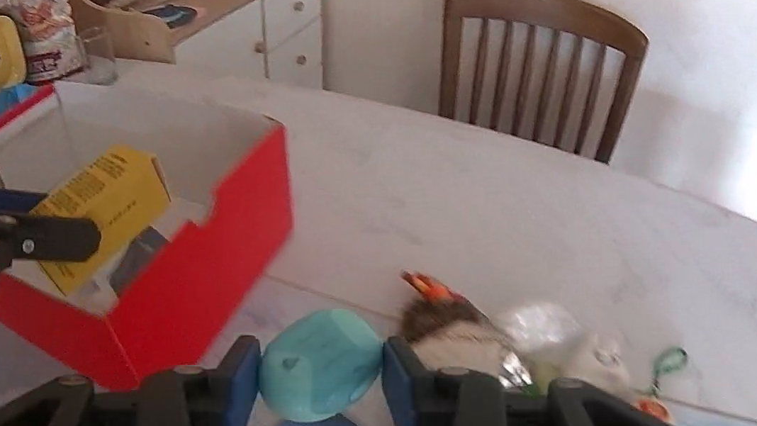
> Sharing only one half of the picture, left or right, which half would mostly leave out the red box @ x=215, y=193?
Right.
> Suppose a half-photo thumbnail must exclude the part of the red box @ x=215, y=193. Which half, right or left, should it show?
Right.
